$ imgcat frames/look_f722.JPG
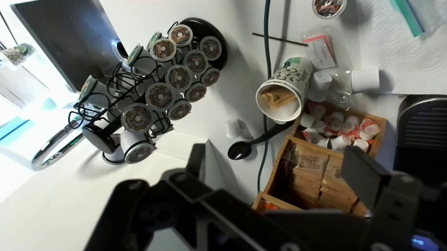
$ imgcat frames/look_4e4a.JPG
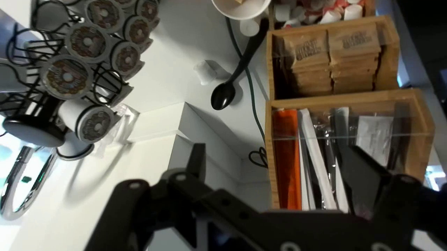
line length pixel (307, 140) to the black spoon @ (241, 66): 33.1cm.
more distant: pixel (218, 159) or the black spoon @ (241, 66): Pixel (218, 159).
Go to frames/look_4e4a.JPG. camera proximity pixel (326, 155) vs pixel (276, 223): Pixel (276, 223).
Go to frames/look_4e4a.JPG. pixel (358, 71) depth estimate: 38.0cm.
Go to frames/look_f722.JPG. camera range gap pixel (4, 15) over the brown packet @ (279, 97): 54.9cm.
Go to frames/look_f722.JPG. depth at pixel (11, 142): 152.1cm.
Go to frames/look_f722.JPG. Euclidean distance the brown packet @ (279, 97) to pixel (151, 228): 39.8cm.
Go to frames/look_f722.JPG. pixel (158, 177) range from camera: 85.6cm.
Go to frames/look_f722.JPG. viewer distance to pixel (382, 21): 40.7cm.
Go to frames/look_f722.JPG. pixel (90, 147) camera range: 108.8cm.
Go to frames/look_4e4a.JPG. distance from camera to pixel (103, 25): 34.5cm.
